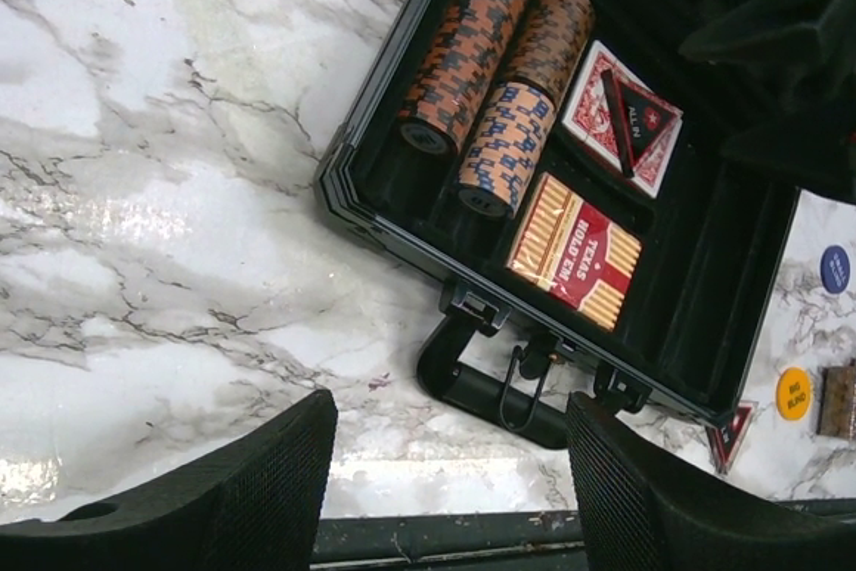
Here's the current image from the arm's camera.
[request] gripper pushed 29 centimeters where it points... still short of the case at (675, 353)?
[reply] no
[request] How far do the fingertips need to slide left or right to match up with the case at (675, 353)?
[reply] For the case at (675, 353): 15.5 centimeters right.
